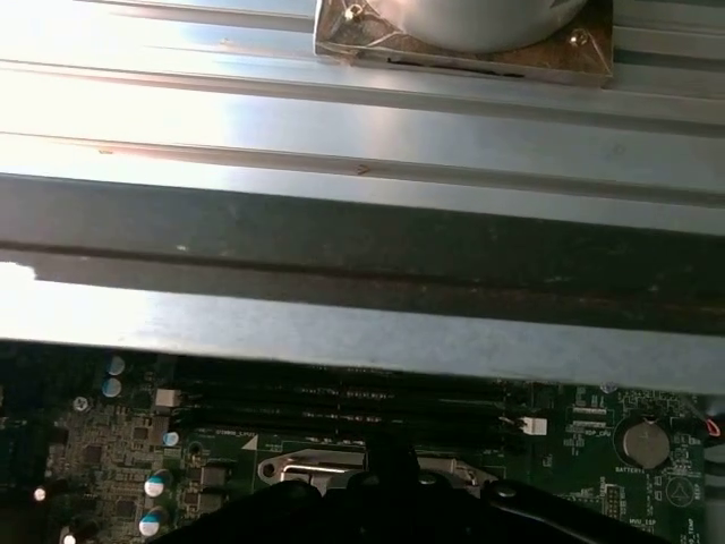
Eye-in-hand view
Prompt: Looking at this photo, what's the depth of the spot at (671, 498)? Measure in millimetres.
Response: The estimated depth of the spot at (671, 498) from the camera is 194 mm.

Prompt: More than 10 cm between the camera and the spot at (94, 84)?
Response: yep

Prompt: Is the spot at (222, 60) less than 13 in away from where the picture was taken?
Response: yep

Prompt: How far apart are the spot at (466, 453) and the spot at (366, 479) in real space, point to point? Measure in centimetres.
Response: The segment joining the spot at (466, 453) and the spot at (366, 479) has a length of 9.7 cm.

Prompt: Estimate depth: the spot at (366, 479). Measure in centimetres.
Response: The estimated depth of the spot at (366, 479) from the camera is 11.0 cm.

